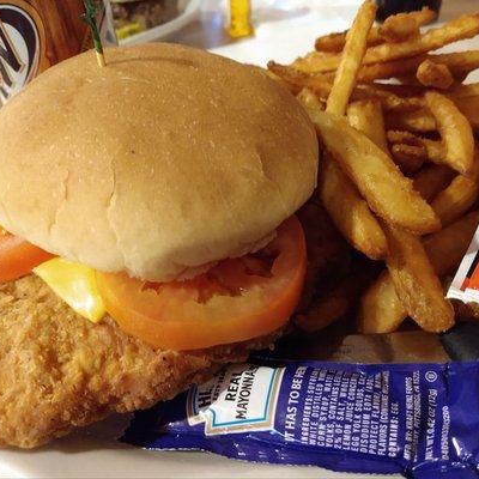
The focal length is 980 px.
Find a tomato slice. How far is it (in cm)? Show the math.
Pixel: (214, 298)
Edge pixels: (119, 322), (303, 274)
Size in pixels = √((303 − 119)² + (322 − 274)²) = 190 px
True size ≈ 6.3 cm
Distance = focal length × true size / size in pixels = 980 × 6.3 / 190 = 32.5 cm
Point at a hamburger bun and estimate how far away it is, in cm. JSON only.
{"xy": [149, 161], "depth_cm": 31.0}
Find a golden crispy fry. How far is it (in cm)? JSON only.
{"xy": [407, 47], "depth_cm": 39.1}
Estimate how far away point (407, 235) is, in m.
0.346
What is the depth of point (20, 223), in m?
0.318
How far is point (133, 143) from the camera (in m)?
0.312
